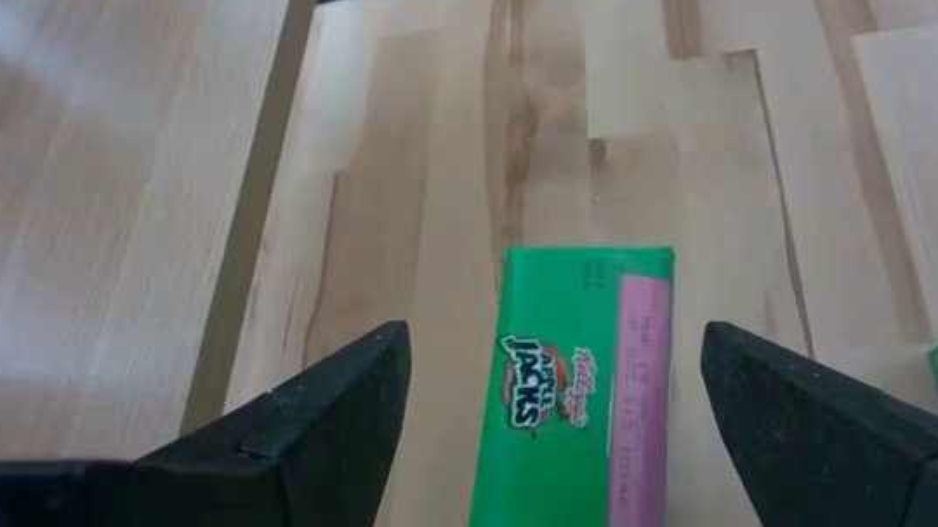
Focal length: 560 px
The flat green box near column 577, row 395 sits 16 millimetres from the gripper's fingertips.
